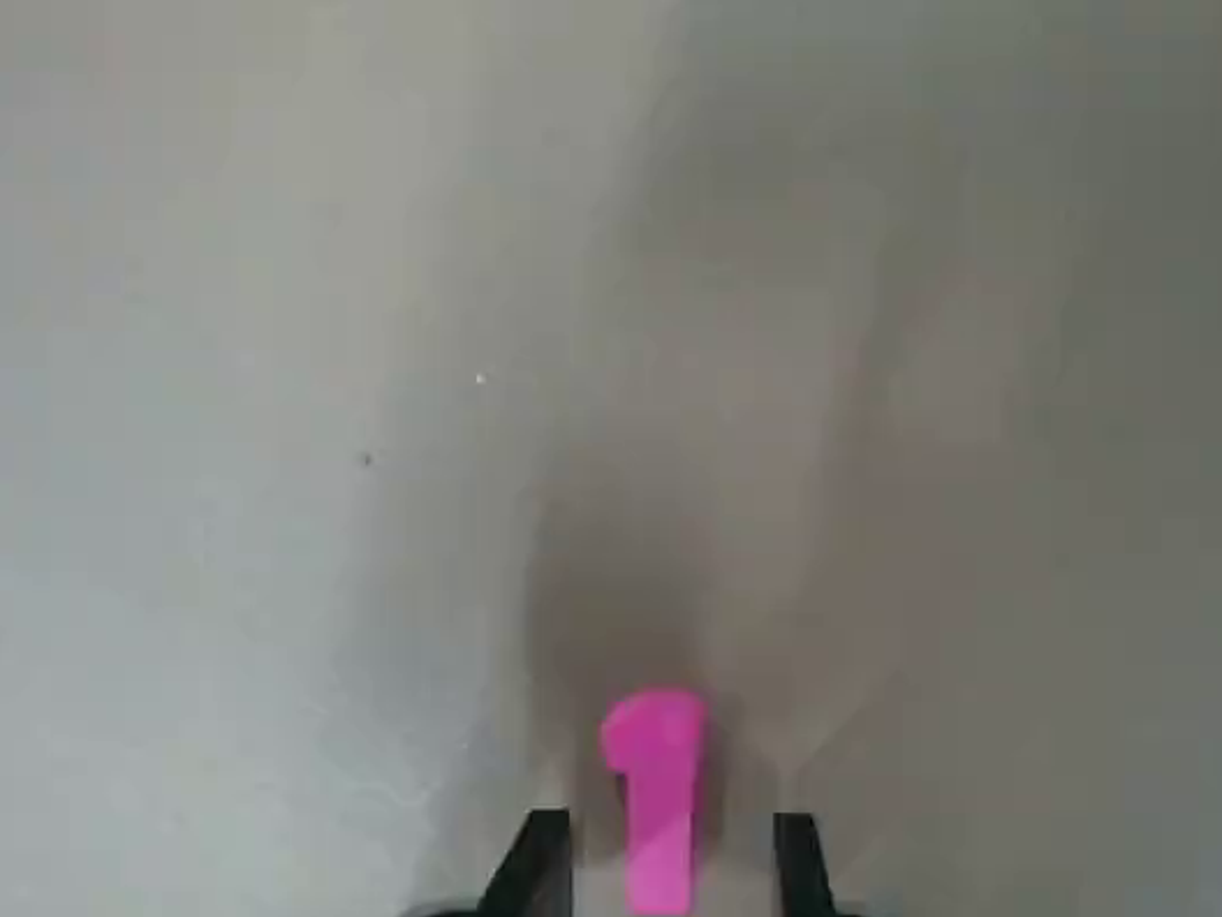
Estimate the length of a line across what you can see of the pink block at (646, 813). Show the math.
Actual size ≈ 3.9 cm
Endpoints: (639, 914), (655, 690)
Size in pixels = √((655 - 639)² + (914 - 690)²) = 225 px
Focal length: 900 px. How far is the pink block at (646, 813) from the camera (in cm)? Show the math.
Depth = focal length × actual size / size in pixels = 900 × 3.9 / 225 = 15.6 cm
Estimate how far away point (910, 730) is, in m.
0.16
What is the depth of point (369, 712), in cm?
16.3
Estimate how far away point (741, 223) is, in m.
0.14
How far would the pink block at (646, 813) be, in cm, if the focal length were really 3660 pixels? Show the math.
Depth = focal length × actual size / size in pixels = 3660 × 3.9 / 225 = 63.4 cm
